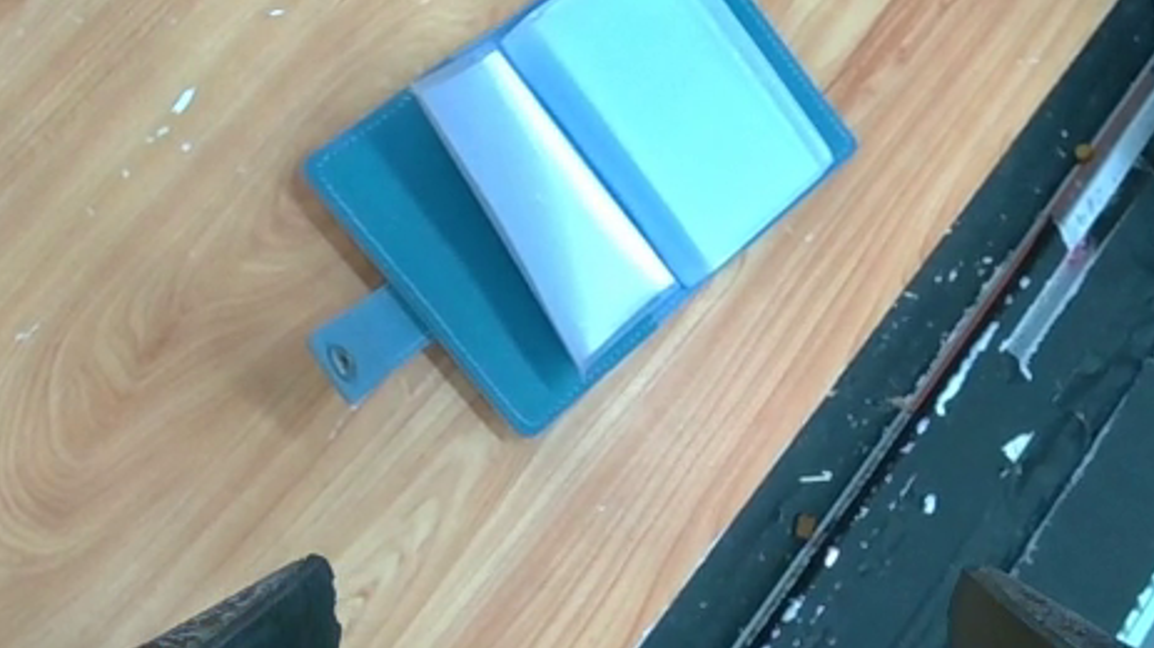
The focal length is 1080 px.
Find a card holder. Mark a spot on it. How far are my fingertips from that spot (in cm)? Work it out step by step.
Where the fingertips would meet: at (642, 586), depth ≈ 14.9 cm
Card holder: at (549, 188), depth ≈ 33.0 cm
Ahead = object depth − fingertip depth = 33.0 − 14.9 = 18.1 cm
Right of the fingertips ≈ -3.0 cm
Down from the fingertips ≈ -10.0 cm
Straight-line distance = √(ahead² + right² + down²) = √(18.1² + (-3.0)² + (-10.0)²) = 20.9 cm
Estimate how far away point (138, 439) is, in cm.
30.4
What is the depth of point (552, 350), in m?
0.330
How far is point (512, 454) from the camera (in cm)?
33.9
